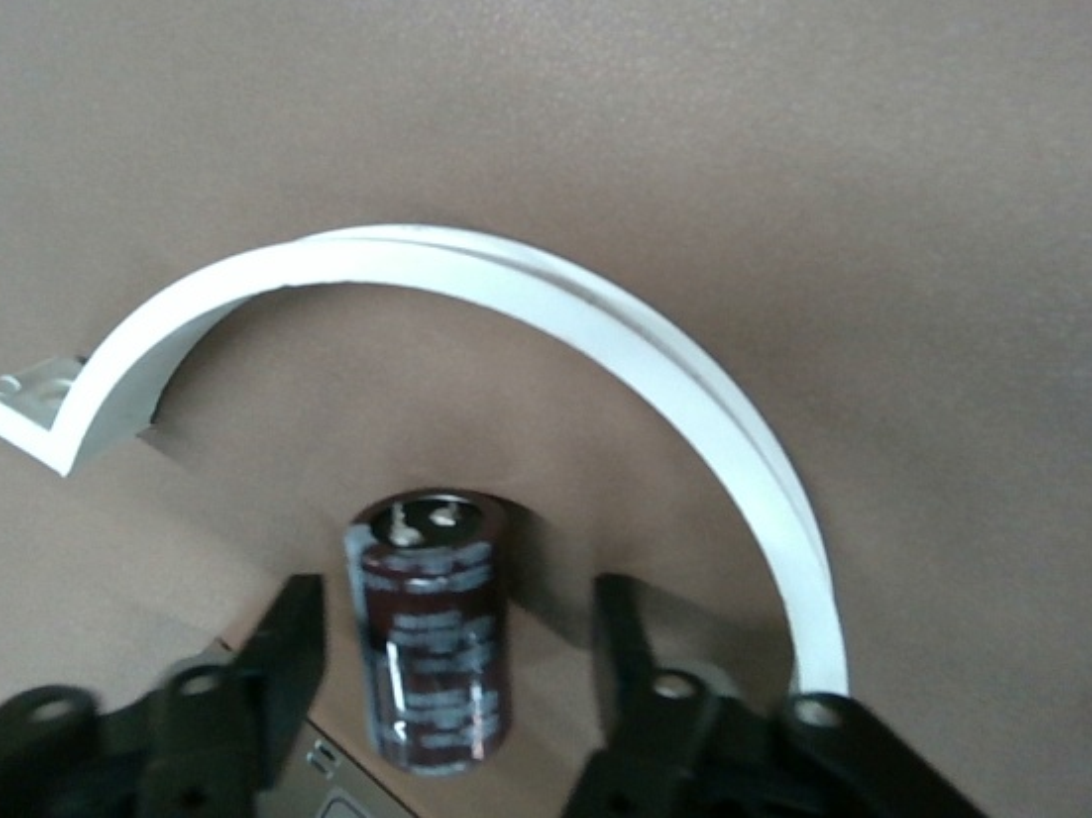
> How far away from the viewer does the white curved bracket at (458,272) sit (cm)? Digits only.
11.9
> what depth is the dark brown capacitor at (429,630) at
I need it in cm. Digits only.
13.3
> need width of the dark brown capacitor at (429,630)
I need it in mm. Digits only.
27
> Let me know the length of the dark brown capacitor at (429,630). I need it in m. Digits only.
0.051
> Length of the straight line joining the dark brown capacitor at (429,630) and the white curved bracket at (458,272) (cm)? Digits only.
6.3
